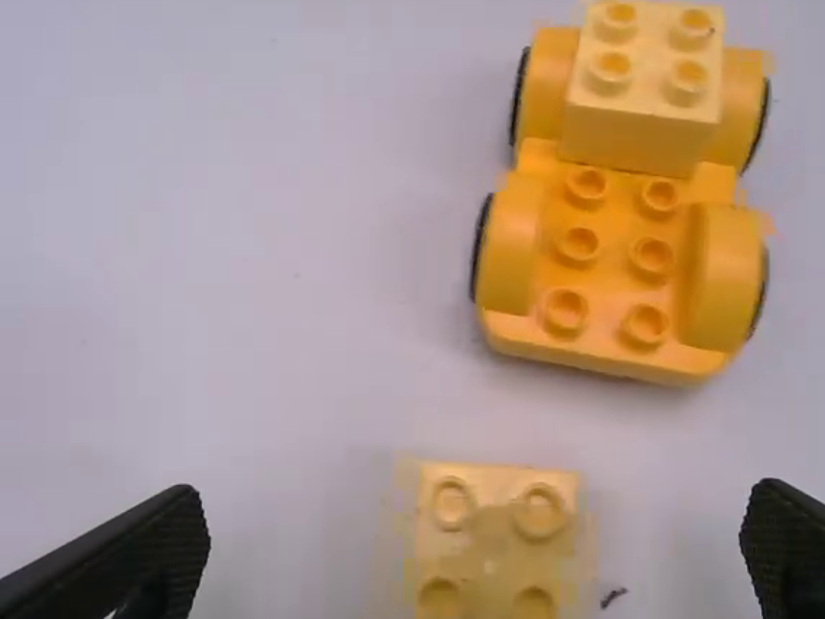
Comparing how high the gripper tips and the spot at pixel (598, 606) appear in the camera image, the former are higher.
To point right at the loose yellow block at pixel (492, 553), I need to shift 3 mm right and 12 mm down.
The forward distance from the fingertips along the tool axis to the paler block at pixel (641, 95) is 57 mm.
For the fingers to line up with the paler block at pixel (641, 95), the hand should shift 35 mm right.
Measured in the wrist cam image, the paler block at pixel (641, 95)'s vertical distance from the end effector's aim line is 61 mm up.
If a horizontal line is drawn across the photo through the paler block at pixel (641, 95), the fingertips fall below it.
